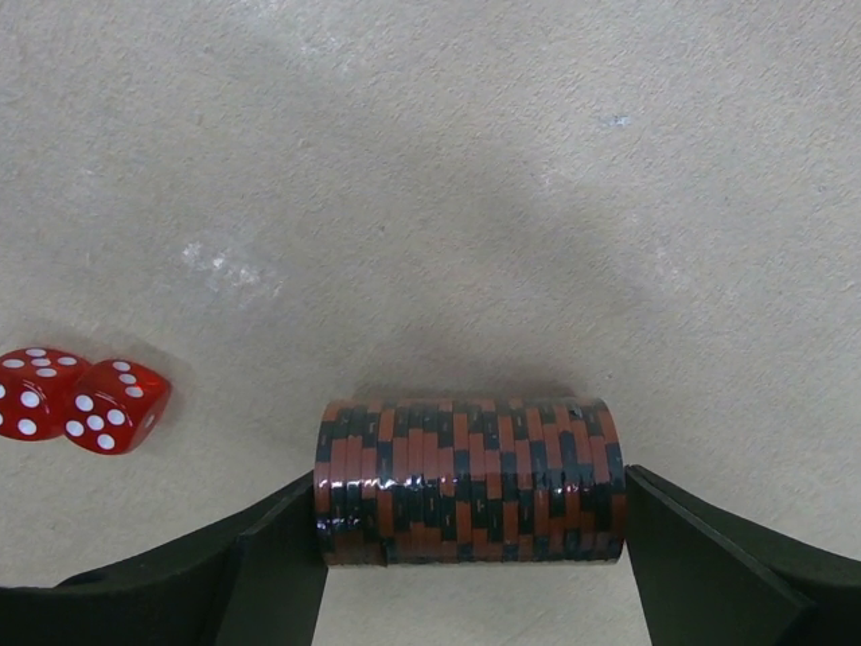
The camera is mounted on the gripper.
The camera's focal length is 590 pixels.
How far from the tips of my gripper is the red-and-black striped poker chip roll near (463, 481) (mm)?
24
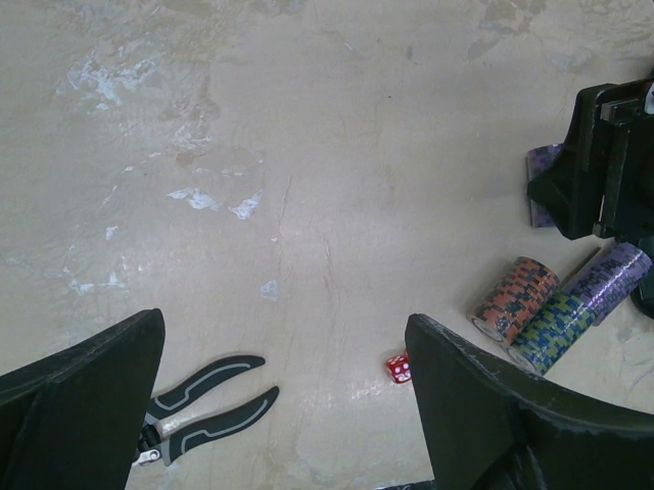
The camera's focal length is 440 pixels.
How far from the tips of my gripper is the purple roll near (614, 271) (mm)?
339
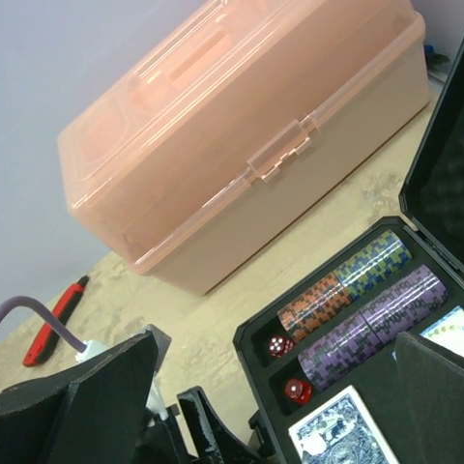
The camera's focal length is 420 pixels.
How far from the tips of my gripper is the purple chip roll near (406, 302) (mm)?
223
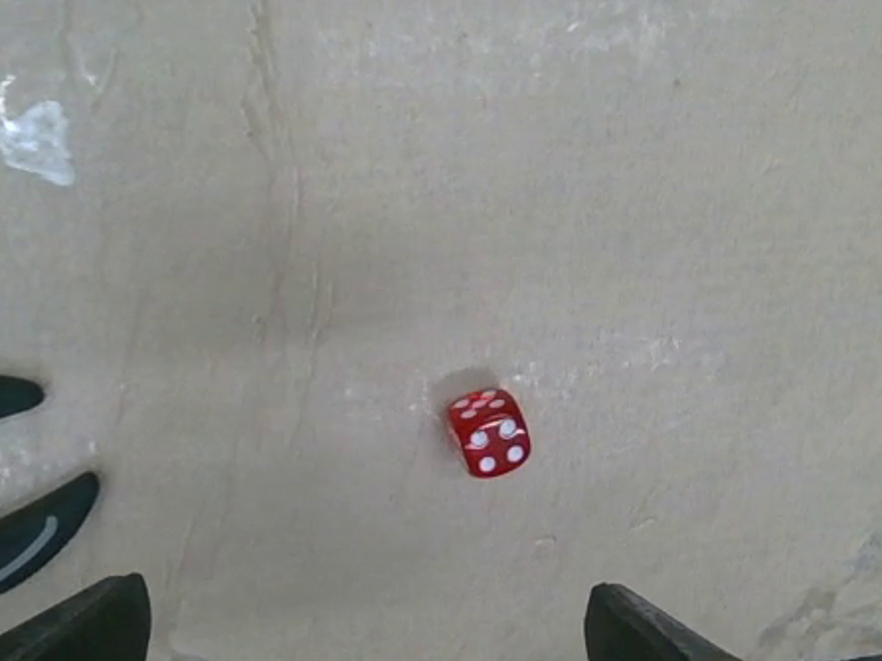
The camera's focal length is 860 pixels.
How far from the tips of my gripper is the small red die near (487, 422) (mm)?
79
